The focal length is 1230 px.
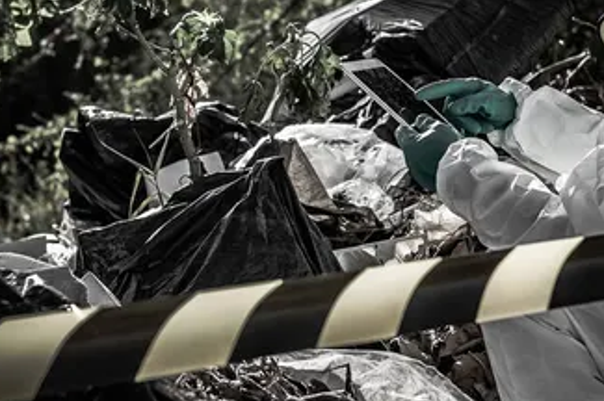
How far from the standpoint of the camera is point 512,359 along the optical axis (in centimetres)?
266

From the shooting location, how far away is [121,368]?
169 centimetres

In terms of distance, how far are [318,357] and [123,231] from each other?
54cm

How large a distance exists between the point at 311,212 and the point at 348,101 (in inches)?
40.6

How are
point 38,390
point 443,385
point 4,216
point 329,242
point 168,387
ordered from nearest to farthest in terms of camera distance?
1. point 38,390
2. point 168,387
3. point 443,385
4. point 329,242
5. point 4,216

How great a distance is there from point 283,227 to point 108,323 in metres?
1.20

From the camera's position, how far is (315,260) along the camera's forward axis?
2.98 meters

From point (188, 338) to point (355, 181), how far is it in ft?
6.86

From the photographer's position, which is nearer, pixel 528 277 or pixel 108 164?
pixel 528 277

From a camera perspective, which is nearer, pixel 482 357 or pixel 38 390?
pixel 38 390

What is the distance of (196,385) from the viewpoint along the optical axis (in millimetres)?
2194

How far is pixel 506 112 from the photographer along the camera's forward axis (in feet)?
11.0

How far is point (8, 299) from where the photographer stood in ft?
6.79

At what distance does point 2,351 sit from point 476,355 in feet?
5.14

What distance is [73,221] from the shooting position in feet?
11.5

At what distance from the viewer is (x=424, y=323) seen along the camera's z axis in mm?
1831

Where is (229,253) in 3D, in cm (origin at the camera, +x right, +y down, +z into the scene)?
(-17, 12, 282)

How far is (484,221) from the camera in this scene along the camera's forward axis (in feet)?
8.62

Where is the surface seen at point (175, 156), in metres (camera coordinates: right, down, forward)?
(-0.35, -0.12, 3.44)

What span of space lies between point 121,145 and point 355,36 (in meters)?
1.20

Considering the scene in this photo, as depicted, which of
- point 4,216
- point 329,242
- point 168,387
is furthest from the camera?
point 4,216

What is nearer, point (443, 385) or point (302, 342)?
point (302, 342)

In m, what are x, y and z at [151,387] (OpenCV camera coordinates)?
(-0.23, 0.29, 1.91)
